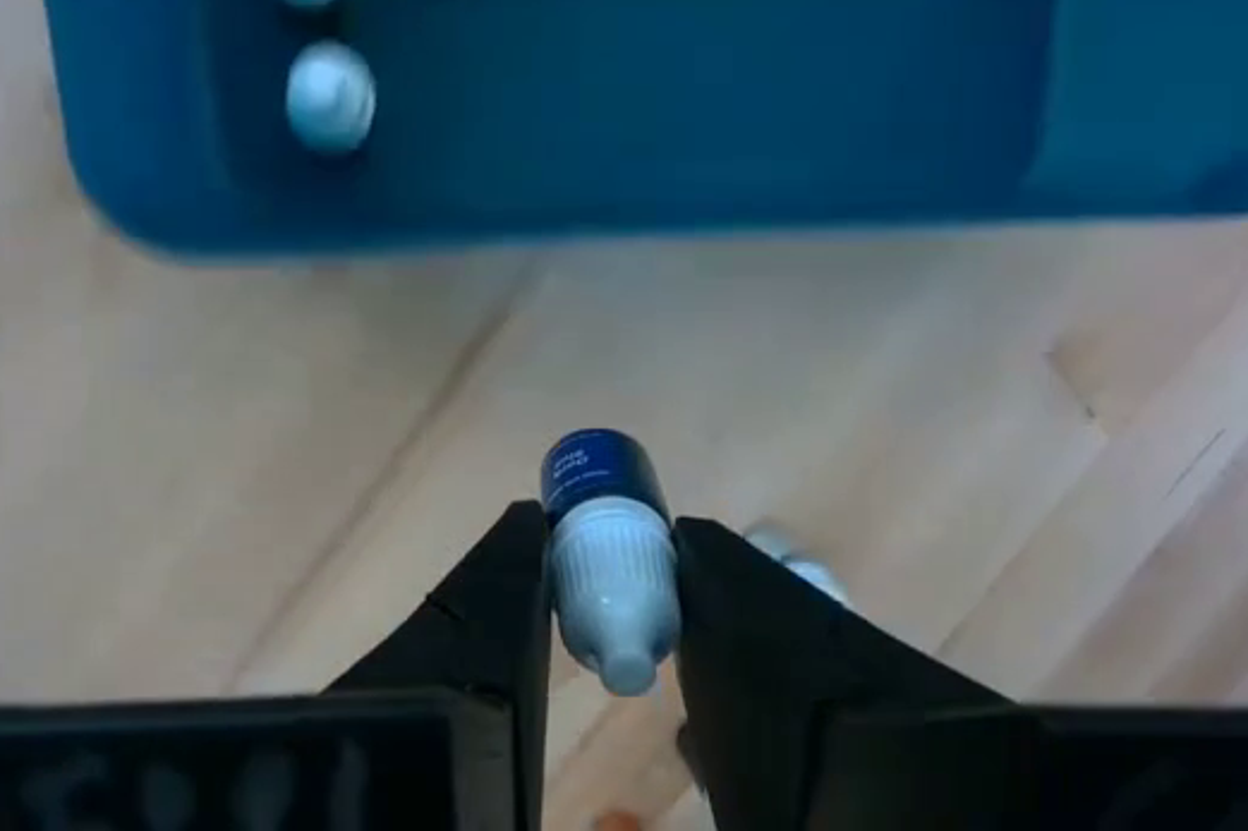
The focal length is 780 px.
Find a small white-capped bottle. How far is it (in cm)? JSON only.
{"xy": [607, 516], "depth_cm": 9.8}
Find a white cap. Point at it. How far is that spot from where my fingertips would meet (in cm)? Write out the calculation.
Where the fingertips would meet: at (620, 543), depth ~ 11.0 cm
White cap: at (331, 87), depth ~ 14.7 cm
Ahead = object depth - fingertip depth = 14.7 - 11.0 = 3.7 cm
Right of the fingertips ~ -5.1 cm
Down from the fingertips ~ -8.0 cm
Total distance = sqrt(ahead**2 + right**2 + down**2) = sqrt(3.7**2 + (-5.1)**2 + (-8.0)**2) = 10.2 cm
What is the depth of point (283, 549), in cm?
21.0
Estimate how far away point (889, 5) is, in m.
0.209
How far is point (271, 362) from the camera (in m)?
0.199
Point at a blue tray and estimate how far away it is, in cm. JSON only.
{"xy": [619, 101], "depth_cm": 20.1}
